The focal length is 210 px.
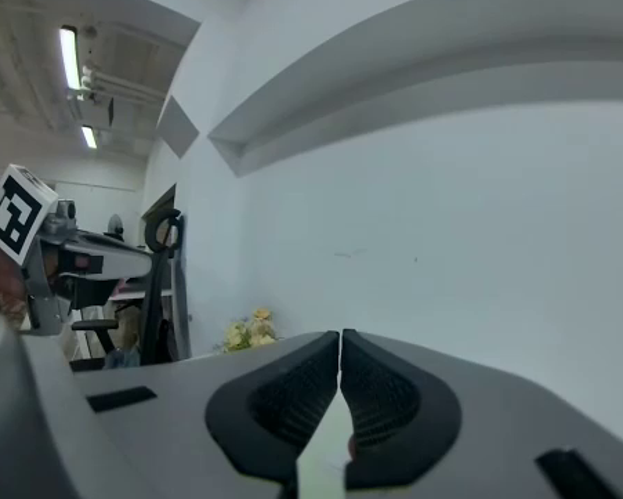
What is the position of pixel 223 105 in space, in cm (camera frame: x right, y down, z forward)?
(-34.5, -51.6, 65.7)

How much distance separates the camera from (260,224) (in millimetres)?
743

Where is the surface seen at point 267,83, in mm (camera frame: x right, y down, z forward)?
(-135, -439, 467)

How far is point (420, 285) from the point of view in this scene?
1.192ft

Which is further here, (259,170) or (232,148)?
(232,148)

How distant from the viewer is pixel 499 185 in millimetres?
253

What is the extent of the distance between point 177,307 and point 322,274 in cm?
80.3

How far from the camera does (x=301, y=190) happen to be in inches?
23.27

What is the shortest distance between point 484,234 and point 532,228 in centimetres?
8.2

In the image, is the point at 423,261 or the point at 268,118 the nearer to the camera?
the point at 423,261

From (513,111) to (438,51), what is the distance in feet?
0.697

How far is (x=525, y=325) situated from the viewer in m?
0.229

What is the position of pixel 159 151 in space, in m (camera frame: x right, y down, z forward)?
(-2.201, -1.312, 2.518)

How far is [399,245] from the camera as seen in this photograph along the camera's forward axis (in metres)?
0.391

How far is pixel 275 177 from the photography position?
0.684 meters

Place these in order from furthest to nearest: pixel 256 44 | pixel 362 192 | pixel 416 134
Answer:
pixel 256 44 > pixel 362 192 > pixel 416 134

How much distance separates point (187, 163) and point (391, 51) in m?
0.921

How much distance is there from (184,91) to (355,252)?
3.075 ft

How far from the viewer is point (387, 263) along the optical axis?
1.349 feet

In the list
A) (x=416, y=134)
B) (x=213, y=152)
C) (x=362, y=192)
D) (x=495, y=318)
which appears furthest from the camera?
(x=213, y=152)

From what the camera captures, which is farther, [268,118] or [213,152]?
[213,152]

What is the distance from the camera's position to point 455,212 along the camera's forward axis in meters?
0.311

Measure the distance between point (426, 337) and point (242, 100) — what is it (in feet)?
2.598
